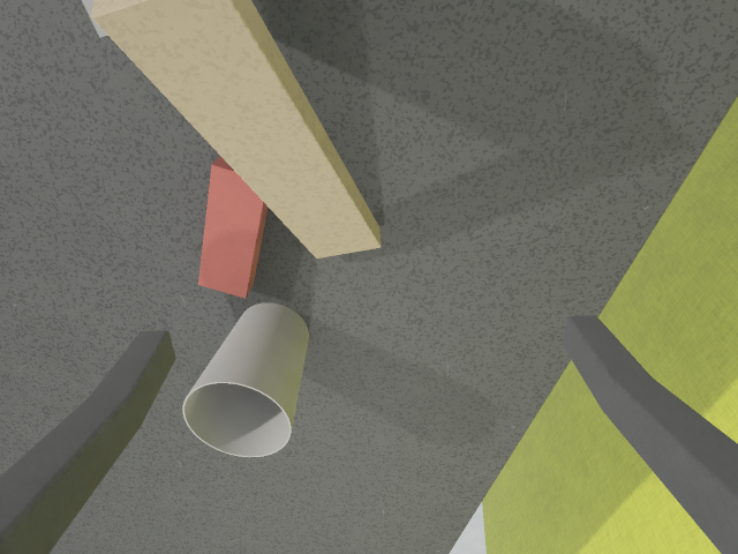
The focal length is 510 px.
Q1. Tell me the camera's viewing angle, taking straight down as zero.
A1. 34°.

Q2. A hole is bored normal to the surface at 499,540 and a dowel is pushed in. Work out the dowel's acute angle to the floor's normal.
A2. 90°.

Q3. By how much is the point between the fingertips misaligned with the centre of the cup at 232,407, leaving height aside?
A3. 20.0 cm.

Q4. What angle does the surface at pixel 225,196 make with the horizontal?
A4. 0°.

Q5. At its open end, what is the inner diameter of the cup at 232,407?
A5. 7.1 cm.

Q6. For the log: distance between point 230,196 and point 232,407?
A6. 15.9 cm.

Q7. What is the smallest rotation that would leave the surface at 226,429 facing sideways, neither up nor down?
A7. 5°.

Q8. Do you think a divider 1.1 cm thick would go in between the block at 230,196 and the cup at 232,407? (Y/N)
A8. Y.

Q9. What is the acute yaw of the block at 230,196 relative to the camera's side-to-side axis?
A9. 74°.

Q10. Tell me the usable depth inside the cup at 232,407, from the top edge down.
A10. 8.9 cm.

